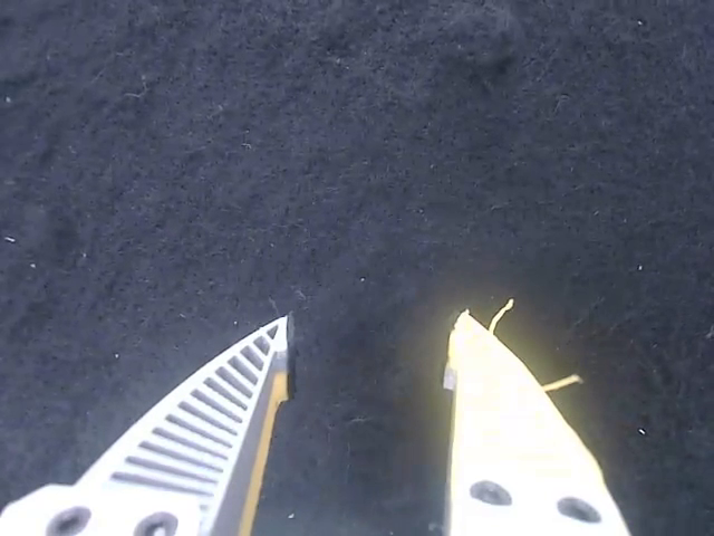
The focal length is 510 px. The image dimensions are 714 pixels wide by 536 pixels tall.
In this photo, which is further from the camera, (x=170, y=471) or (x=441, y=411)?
(x=441, y=411)

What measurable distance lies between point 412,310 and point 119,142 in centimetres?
11.2

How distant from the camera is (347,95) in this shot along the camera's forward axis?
7.06 inches

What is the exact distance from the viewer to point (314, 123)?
0.18 metres

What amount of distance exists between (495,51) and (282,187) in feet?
0.31

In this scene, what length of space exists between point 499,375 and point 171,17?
161 mm

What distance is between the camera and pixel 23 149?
0.17m

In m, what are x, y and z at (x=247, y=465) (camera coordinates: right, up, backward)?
(-0.017, -0.036, -0.089)

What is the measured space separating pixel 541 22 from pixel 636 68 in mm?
40

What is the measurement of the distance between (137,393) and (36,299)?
43 millimetres

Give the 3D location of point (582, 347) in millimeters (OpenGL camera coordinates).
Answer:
(80, -29, -171)

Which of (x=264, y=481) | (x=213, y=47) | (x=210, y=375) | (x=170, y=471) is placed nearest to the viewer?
(x=170, y=471)

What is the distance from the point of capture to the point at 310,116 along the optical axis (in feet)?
0.58

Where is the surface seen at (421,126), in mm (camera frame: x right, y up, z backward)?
(28, 47, -180)

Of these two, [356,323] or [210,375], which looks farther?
[356,323]

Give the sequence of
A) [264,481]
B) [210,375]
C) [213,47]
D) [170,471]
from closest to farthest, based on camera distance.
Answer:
[170,471] → [210,375] → [264,481] → [213,47]

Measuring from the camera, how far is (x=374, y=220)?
17.2 centimetres

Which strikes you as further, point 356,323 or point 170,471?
point 356,323

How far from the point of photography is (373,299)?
16.7 cm

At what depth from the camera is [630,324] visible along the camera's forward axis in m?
0.17

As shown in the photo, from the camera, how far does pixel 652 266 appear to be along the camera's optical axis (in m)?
0.18

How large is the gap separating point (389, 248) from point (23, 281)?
116 millimetres

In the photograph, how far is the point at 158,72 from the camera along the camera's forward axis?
0.17 m
